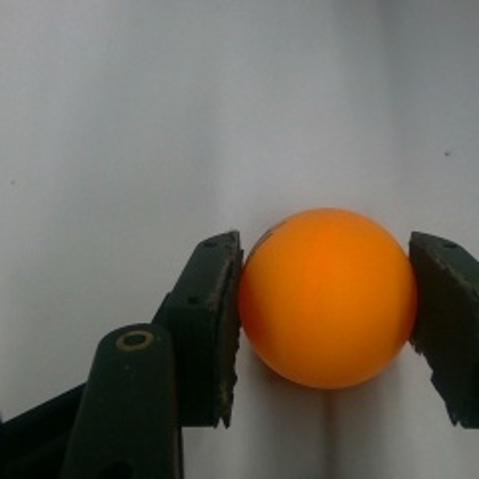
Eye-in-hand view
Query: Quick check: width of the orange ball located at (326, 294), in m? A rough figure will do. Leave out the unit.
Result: 0.03
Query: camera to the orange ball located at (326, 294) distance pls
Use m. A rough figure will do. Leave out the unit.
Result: 0.07
